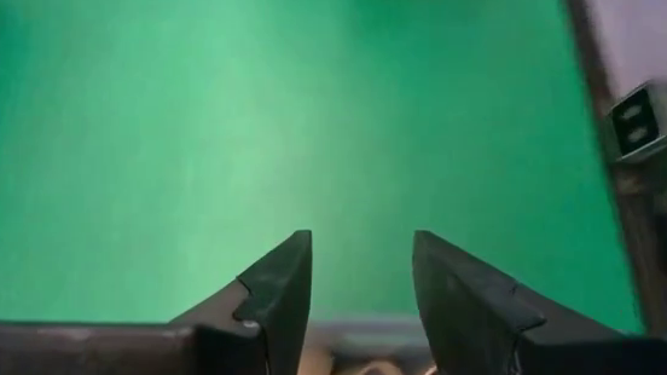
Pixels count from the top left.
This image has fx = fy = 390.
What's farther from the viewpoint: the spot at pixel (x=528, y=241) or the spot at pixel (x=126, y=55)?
the spot at pixel (x=126, y=55)

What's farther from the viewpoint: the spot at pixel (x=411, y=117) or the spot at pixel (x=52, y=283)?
the spot at pixel (x=411, y=117)

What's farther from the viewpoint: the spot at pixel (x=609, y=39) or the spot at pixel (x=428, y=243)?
the spot at pixel (x=609, y=39)

